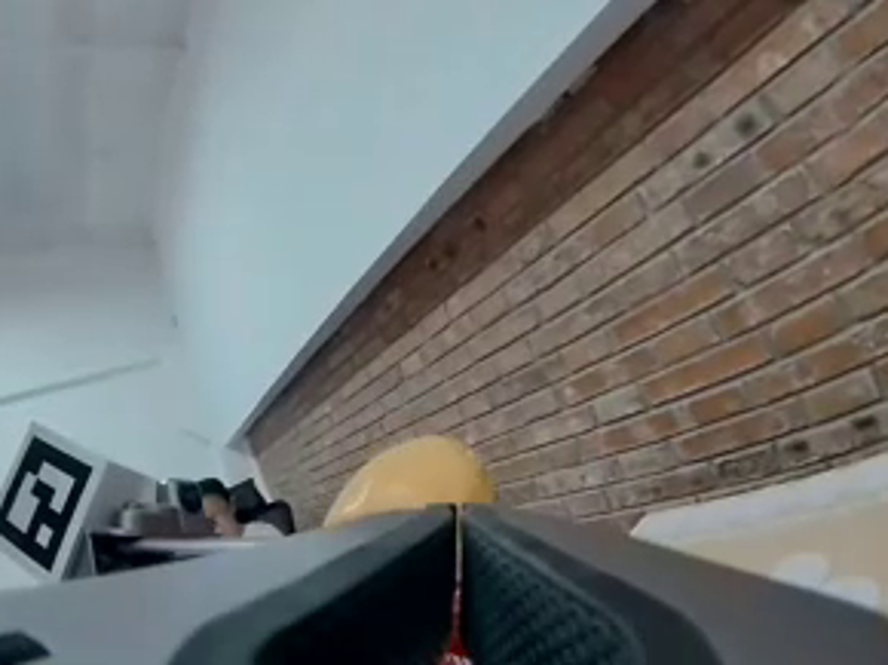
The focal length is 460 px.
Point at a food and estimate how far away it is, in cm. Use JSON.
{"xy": [408, 476], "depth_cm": 18.9}
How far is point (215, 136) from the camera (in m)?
1.76
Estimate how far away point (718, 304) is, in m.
0.67
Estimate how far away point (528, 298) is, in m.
0.95
